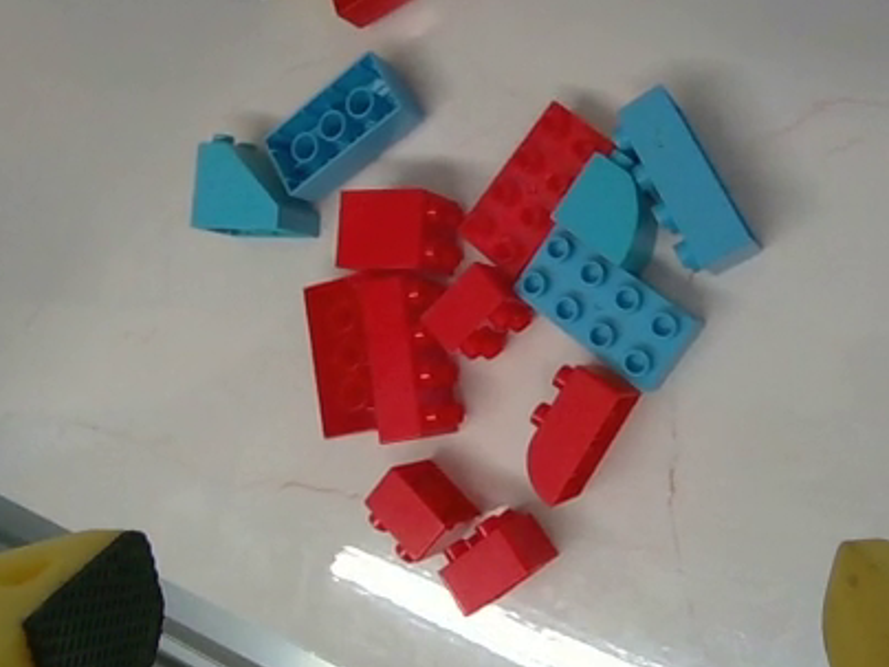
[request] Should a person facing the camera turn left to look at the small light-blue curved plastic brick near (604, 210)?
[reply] Yes.
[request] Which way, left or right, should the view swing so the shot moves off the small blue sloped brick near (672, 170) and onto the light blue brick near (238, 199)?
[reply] Left.
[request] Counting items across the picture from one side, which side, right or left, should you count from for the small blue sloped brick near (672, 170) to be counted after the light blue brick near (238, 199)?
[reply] Left.
